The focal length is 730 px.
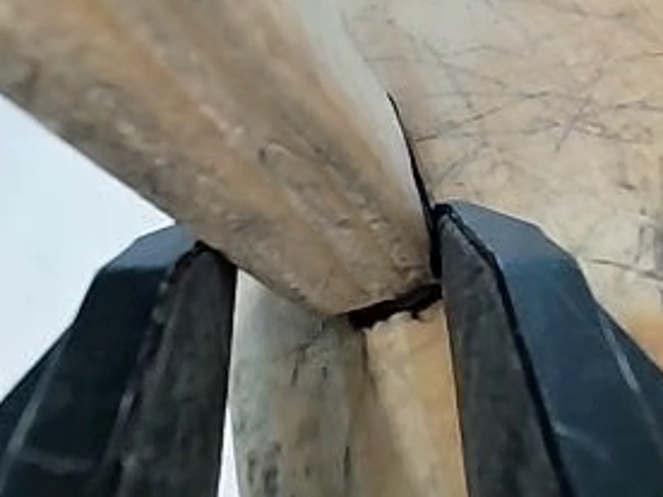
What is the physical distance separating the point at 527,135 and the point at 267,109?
61 mm

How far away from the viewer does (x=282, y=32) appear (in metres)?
0.064

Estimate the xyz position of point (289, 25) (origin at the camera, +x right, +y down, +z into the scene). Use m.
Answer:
(-0.004, -0.021, 0.067)

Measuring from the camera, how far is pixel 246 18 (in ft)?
0.198

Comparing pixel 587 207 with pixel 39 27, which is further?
pixel 587 207

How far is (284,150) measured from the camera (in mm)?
70

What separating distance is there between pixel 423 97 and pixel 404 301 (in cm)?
4.0

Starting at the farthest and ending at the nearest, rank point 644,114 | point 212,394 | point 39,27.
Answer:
point 644,114, point 212,394, point 39,27

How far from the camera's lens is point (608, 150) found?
0.108 metres

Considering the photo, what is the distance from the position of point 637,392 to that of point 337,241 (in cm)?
3.7

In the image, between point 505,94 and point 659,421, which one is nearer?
point 659,421

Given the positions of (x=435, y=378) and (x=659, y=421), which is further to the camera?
(x=435, y=378)

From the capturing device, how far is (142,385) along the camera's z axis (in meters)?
0.064

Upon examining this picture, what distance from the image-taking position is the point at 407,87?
13.0 centimetres

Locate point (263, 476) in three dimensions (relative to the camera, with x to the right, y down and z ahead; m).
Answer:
(-0.009, 0.031, 0.101)

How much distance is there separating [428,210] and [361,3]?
0.062m

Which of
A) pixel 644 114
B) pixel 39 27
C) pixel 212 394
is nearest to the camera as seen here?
pixel 39 27

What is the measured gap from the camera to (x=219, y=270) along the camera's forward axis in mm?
85

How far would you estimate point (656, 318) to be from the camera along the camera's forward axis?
9.2 centimetres

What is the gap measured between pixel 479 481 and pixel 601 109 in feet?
0.211

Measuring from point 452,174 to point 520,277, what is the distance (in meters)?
0.047

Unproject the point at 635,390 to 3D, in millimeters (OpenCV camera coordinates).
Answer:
(25, 12, 61)

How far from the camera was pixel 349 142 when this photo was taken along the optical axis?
77 mm
